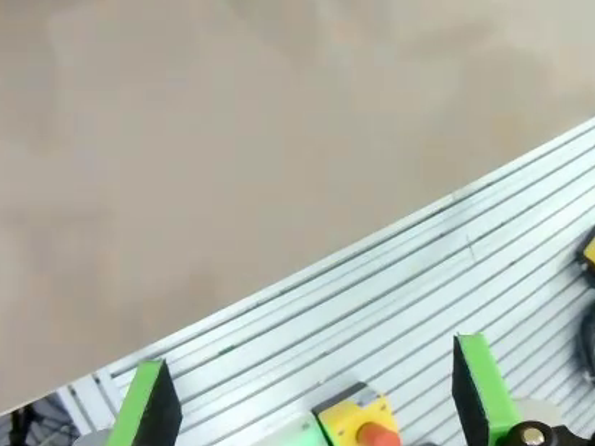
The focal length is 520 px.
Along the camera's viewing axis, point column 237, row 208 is 42.2 cm out.
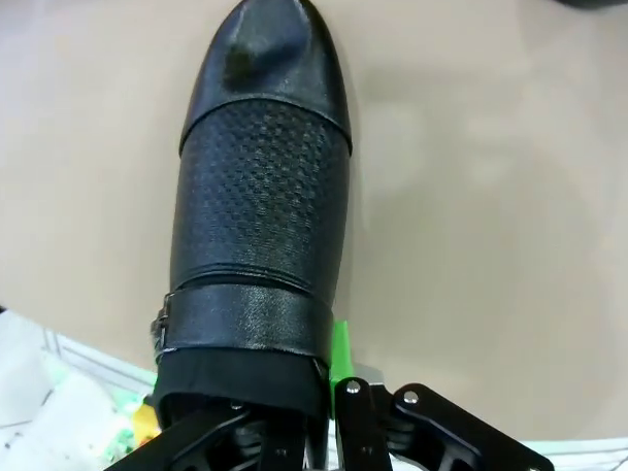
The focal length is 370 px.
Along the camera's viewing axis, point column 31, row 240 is 25.9 cm out.
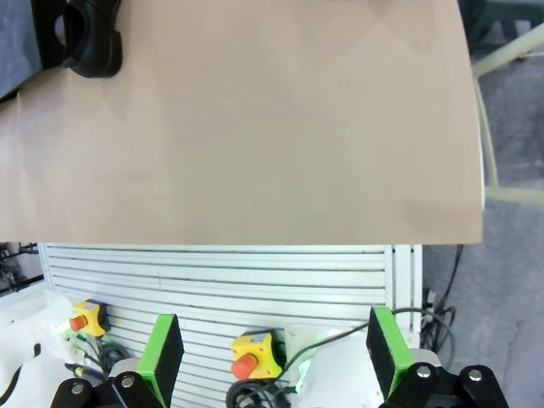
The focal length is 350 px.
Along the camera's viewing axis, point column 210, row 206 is 48.8 cm out.
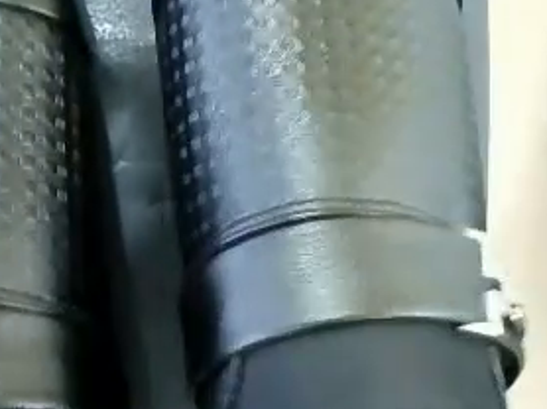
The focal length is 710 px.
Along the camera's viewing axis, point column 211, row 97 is 15.4 cm out.
